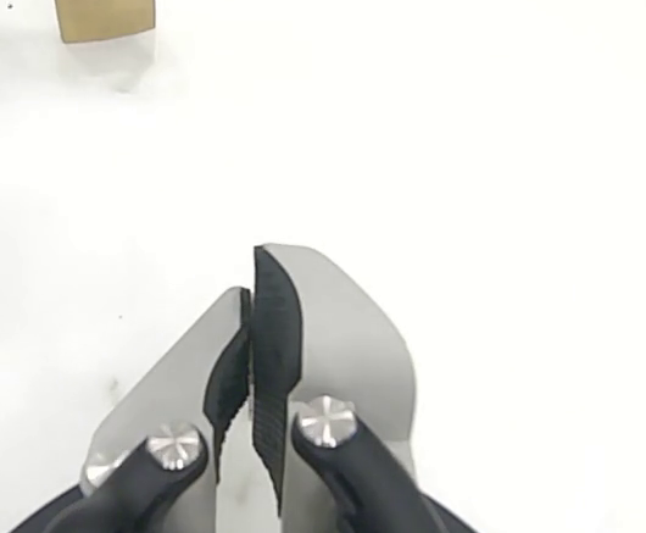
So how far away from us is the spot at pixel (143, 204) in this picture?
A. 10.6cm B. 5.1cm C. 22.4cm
C
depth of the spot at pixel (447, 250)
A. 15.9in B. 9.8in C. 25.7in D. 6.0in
B
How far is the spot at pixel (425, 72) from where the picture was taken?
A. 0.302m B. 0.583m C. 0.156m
A
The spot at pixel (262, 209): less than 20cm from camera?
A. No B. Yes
A
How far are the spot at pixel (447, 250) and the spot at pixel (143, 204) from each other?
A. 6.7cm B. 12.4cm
B
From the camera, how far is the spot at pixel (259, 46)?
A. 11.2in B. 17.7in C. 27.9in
A
